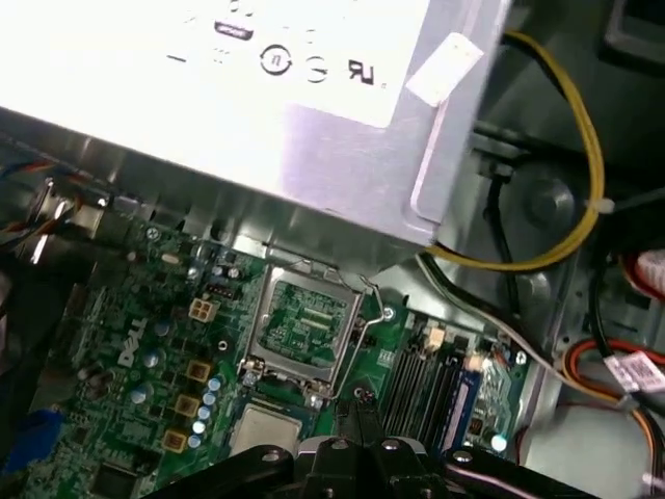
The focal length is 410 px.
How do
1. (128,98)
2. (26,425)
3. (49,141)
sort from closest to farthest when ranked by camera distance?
(128,98), (49,141), (26,425)

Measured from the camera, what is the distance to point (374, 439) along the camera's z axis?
116 millimetres

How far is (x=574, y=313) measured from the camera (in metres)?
0.222

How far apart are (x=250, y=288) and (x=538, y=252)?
0.530 feet

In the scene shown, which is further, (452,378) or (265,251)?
(265,251)

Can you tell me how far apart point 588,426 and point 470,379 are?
8.6 cm

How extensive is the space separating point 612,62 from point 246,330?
186 millimetres

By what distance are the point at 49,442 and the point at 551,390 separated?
0.264 metres

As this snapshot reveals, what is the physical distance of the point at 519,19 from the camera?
143 mm

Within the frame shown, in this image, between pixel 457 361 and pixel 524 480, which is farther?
pixel 457 361

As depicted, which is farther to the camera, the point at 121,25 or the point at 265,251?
the point at 265,251

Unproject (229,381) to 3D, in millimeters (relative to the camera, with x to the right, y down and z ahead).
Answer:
(-54, 66, 214)

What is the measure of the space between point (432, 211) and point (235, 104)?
44 mm

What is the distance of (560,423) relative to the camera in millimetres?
222

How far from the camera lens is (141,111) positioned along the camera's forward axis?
0.082 metres

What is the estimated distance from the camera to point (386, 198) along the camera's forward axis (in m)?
0.079

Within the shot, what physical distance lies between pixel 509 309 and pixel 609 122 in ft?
0.340

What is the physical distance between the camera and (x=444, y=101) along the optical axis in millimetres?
81

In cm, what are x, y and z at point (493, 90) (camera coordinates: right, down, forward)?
(7.5, -7.7, 19.1)

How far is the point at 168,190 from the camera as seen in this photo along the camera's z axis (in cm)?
13.3

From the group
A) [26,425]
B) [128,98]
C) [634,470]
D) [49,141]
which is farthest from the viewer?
[634,470]

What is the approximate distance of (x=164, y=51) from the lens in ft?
0.270

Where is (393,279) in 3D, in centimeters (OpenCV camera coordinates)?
(3.3, 1.4, 22.8)
